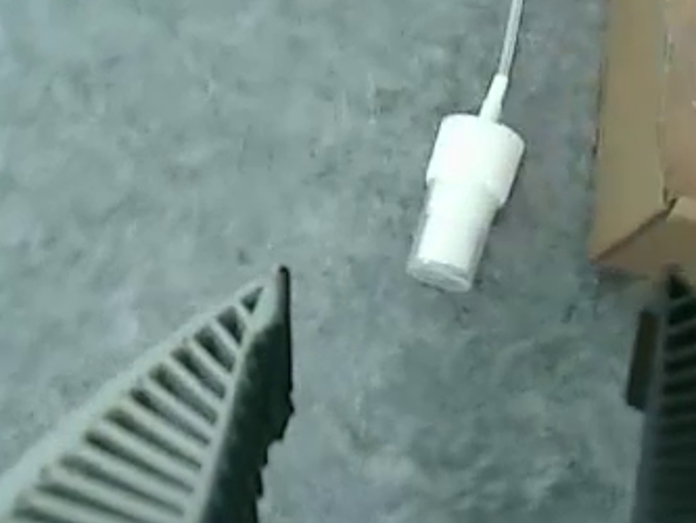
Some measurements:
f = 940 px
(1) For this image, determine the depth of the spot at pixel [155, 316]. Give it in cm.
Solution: I'd estimate 23.6 cm.
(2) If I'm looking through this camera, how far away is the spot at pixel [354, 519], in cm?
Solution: 22.9 cm, roughly.
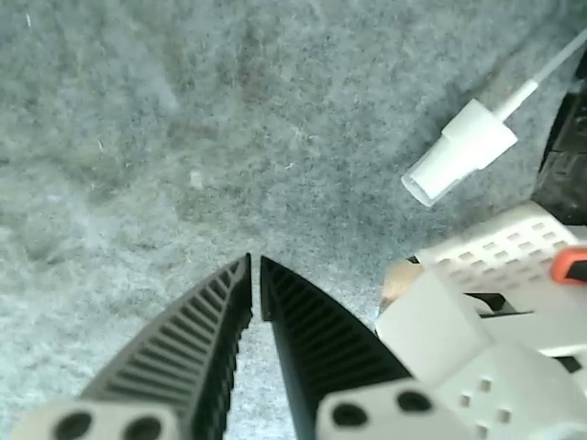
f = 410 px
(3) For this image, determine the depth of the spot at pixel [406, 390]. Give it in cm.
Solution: I'd estimate 7.7 cm.
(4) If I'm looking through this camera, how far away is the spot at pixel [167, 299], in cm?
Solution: 19.6 cm, roughly.
